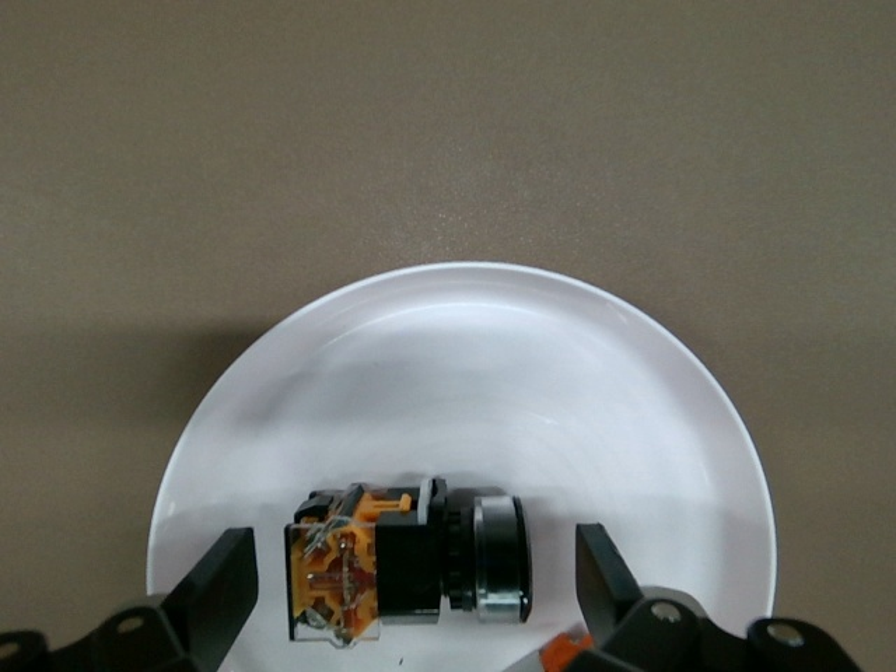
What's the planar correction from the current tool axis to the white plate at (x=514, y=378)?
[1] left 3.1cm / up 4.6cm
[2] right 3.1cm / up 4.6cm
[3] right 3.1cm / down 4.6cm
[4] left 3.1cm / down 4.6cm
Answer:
[2]
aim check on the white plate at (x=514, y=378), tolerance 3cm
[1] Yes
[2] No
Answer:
[2]
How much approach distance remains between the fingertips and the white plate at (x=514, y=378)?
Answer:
1.0cm
